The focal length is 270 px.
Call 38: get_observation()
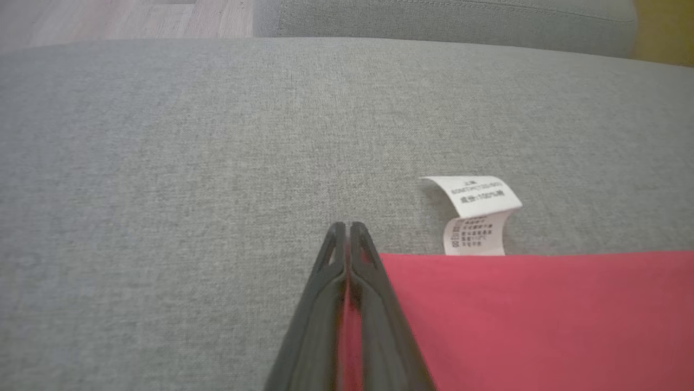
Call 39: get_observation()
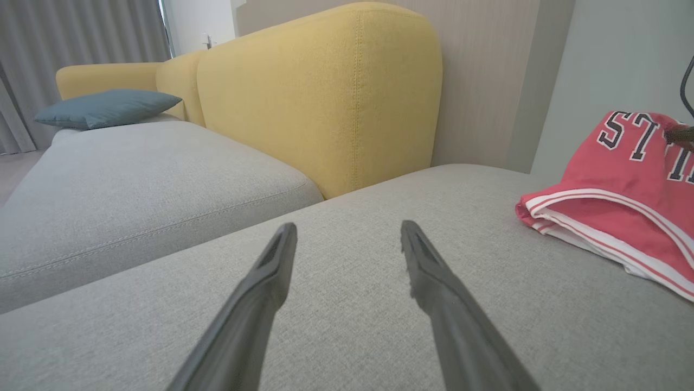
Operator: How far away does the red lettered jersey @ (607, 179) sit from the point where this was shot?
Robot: 0.271 m
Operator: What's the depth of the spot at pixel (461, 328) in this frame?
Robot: 0.063 m
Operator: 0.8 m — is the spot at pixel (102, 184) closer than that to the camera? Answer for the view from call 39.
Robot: yep
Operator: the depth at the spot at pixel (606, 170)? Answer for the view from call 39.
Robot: 0.277 m
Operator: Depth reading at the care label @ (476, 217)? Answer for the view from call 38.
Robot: 0.109 m
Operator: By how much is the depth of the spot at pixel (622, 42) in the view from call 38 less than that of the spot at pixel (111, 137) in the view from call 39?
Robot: 0.499 m
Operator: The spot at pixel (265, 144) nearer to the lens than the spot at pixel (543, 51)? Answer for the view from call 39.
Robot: nope
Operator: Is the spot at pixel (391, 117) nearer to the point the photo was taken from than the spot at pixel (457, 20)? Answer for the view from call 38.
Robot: yep
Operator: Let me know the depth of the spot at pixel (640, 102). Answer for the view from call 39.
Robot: 0.580 m
